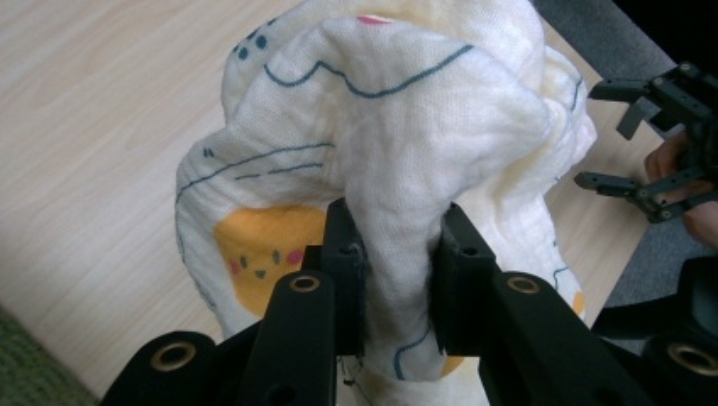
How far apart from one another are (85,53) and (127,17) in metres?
0.045

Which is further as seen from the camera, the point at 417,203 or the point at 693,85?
the point at 693,85

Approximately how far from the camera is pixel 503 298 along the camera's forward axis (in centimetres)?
6.8

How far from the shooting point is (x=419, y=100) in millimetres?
75

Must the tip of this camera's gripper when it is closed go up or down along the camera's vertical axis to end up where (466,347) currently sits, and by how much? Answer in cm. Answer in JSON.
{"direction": "down", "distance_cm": 2.4}

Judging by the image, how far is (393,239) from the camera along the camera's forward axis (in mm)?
80

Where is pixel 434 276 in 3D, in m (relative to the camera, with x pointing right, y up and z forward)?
(0.018, -0.017, 0.087)

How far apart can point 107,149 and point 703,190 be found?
475 mm

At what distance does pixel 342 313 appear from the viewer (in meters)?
0.079

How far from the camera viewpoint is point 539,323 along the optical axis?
60mm

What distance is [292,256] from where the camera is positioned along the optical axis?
0.112 meters

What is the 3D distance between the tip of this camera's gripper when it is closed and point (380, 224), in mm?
33

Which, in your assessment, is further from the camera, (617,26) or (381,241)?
(617,26)

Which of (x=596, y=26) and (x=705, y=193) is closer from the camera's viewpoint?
(x=705, y=193)

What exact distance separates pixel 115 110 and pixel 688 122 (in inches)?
18.26

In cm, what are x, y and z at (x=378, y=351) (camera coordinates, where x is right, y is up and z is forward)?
(0.5, -3.6, 8.9)

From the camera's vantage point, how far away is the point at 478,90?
0.074 meters

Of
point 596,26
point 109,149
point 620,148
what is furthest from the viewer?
point 596,26

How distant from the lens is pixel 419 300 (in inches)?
3.34

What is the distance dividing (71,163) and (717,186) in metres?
0.501

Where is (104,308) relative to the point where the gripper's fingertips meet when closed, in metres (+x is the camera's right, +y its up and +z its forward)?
(-0.196, -0.070, 0.154)

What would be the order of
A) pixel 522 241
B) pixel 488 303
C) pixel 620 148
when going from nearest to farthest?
pixel 488 303 < pixel 522 241 < pixel 620 148

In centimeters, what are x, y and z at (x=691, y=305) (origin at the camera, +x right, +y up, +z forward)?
(34.4, -10.6, 37.8)

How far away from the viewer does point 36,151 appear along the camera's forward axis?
0.273m

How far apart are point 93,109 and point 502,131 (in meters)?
0.323

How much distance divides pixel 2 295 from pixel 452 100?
1.091 ft

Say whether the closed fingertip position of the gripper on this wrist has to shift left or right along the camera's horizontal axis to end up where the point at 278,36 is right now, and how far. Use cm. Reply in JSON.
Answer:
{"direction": "left", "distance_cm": 3.3}
